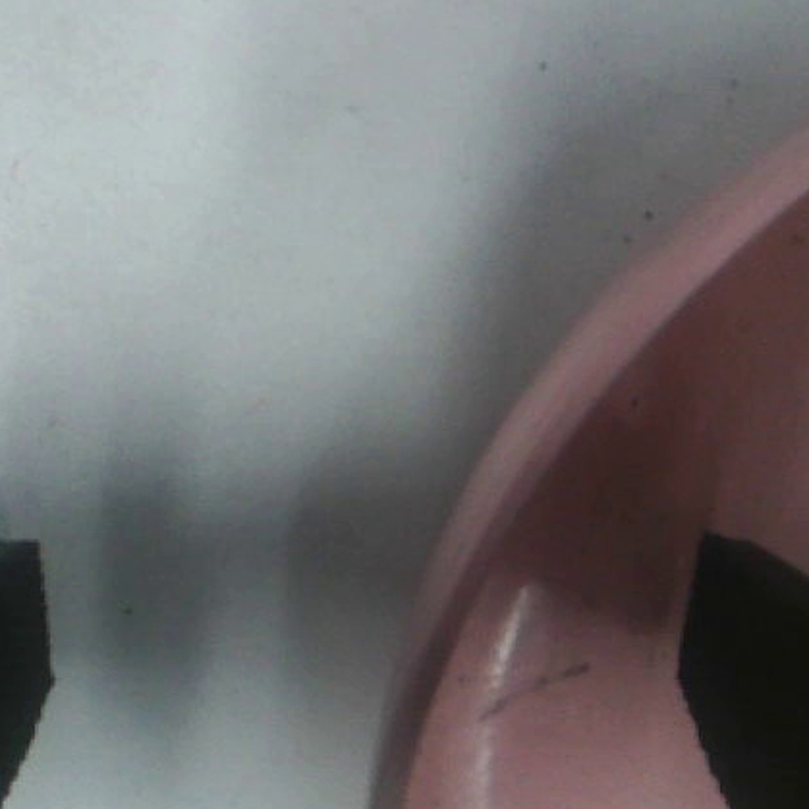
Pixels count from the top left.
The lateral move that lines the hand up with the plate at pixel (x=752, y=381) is 4.6 cm right.
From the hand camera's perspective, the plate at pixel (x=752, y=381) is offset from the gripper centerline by 2.9 cm up.
